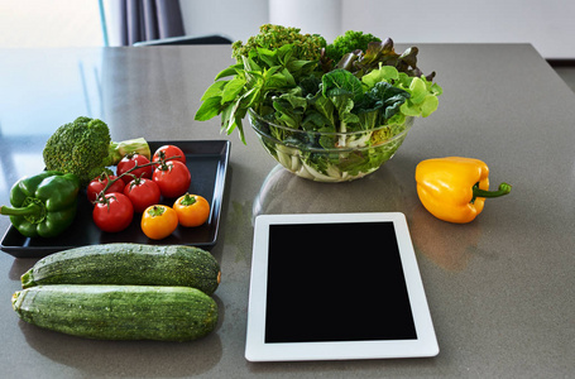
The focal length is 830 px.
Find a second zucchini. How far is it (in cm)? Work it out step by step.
Position in the image: (128, 267)
Opposite edges: (22, 277), (219, 267)
Size in the image = sqrt((219 - 22)^2 + (277 - 267)^2) = 197 px
Physical size ≈ 21.8 cm
Depth = focal length * physical size / size in the image = 830 * 21.8 / 197 = 91.8 cm
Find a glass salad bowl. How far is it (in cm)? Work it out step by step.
Position in the image: (330, 149)
Opposite edges: (262, 144), (396, 150)
Size in the image = sqrt((396 - 262)^2 + (150 - 144)^2) = 134 px
Physical size ≈ 16.9 cm
Depth = focal length * physical size / size in the image = 830 * 16.9 / 134 = 104.7 cm
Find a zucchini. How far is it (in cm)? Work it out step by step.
Position in the image: (119, 312)
Opposite edges: (13, 305), (215, 317)
Size in the image = sqrt((215 - 13)^2 + (317 - 305)^2) = 202 px
Physical size ≈ 21.3 cm
Depth = focal length * physical size / size in the image = 830 * 21.3 / 202 = 87.5 cm
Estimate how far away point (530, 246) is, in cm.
101.0
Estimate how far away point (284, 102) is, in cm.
99.6
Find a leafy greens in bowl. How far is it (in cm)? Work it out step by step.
Position in the image: (322, 100)
Opposite edges: (206, 90), (436, 108)
Size in the image = sqrt((436 - 206)^2 + (108 - 90)^2) = 231 px
Physical size ≈ 28.4 cm
Depth = focal length * physical size / size in the image = 830 * 28.4 / 231 = 102.0 cm
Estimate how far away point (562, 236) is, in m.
1.023
